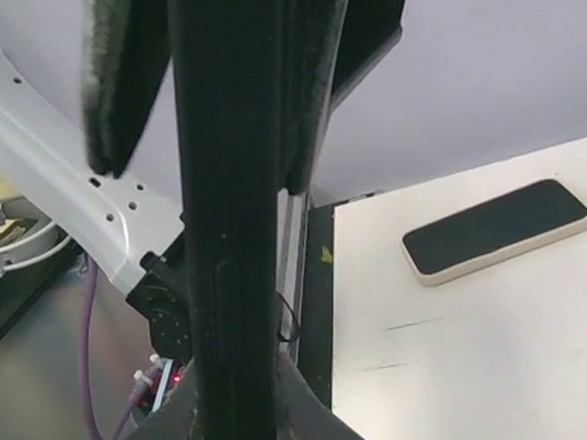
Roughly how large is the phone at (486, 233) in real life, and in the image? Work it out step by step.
True size ≈ 14.7 cm
Edges: (410, 262), (578, 200)
Apparent size = √((578 − 410)² + (262 − 200)²) = 179 px
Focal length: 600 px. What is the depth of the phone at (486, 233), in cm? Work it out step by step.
Distance = focal length × true size / apparent size = 600 × 14.7 / 179 = 49.3 cm
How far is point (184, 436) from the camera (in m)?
0.092
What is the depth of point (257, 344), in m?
0.084
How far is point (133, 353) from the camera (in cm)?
61.1
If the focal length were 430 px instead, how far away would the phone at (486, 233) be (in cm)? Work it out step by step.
Distance = focal length × true size / apparent size = 430 × 14.7 / 179 = 35.3 cm
